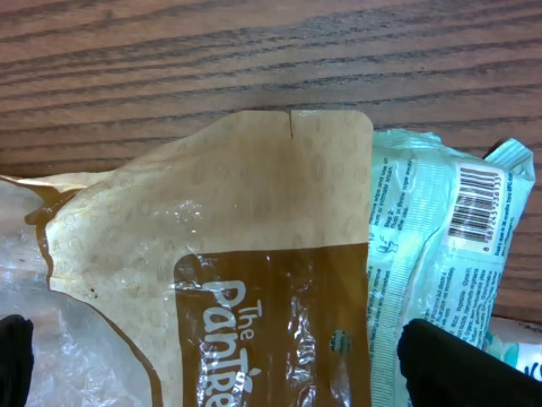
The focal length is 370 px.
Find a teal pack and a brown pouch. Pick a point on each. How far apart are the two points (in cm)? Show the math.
Teal pack: at (433, 271), depth ≈ 12.4 cm
Brown pouch: at (241, 227), depth ≈ 11.3 cm
Difference across the image ≈ 6.8 cm
Depth difference = 12.4 - 11.3 = 1.1 cm
Total distance = √(difference across the image² + depth difference²) = √(6.8² + 1.1²) = 6.9 cm
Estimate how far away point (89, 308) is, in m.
0.127
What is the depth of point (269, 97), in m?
0.148
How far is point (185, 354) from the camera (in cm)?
11.9
